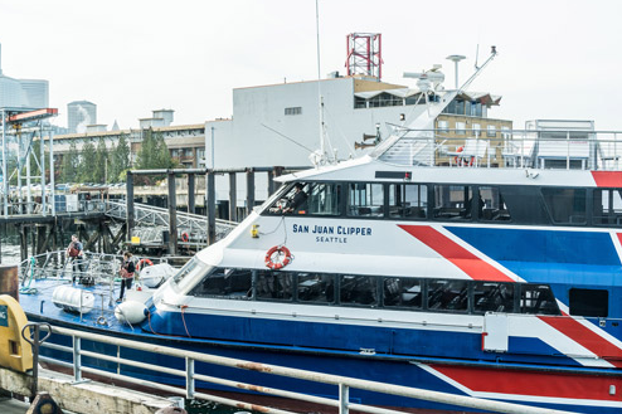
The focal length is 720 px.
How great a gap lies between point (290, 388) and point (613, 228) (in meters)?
6.57

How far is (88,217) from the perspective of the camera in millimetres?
45391

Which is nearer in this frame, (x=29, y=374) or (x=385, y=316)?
(x=29, y=374)

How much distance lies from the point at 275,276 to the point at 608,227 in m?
6.15

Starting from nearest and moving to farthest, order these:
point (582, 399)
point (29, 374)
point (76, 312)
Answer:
point (29, 374), point (582, 399), point (76, 312)

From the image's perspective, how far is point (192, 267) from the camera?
48.2 ft

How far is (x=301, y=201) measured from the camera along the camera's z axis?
13987mm

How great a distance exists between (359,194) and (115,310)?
5698mm

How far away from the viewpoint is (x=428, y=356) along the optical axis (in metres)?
12.8

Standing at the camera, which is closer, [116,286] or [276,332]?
[276,332]

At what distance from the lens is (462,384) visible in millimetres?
12744

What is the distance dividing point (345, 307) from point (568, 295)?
398 centimetres

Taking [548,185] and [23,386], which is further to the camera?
[548,185]

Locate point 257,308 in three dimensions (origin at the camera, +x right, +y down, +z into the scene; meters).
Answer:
(-1.02, 1.94, 13.68)

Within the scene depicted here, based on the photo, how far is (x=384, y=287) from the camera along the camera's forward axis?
13.3 metres

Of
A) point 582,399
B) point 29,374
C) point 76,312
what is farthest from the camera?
point 76,312

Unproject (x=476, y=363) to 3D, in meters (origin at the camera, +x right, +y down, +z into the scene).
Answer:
(2.91, 2.75, 12.62)

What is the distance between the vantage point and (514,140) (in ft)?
44.4

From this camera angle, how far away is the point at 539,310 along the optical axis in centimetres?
1278

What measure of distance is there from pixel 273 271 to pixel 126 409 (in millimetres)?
6305

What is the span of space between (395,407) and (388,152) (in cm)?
481

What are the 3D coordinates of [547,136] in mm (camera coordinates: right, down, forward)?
(4665, -1393, 14257)

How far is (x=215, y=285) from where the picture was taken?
13.9 meters
